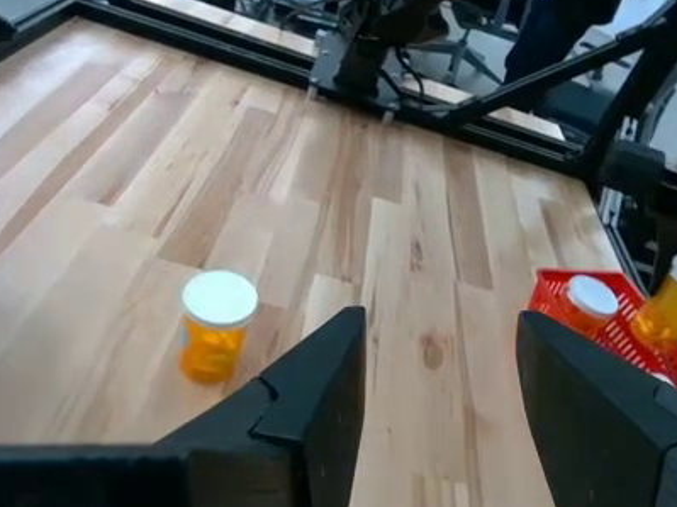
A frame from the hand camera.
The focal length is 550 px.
Across the image, toward the basket at pixel [672, 365], which way does the round white cap at pixel [219, 297] need to go? Left or right?

Right.

Which vertical image direction should the gripper follow to keep its distance from the basket at pixel [672, 365]?

Up.

Picture the gripper moving 100 millimetres forward the way it points: would its fingertips end up past the basket at pixel [672, 365]?

No.

